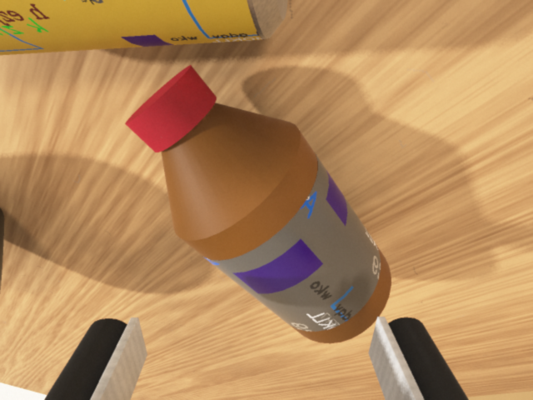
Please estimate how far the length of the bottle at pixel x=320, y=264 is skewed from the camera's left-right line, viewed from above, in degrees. 55°.
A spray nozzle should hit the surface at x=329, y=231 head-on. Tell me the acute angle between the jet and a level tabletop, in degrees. 31°.
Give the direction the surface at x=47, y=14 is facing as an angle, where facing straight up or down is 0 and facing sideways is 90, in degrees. 37°.
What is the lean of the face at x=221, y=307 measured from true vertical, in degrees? 90°.
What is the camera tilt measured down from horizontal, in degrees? 46°.
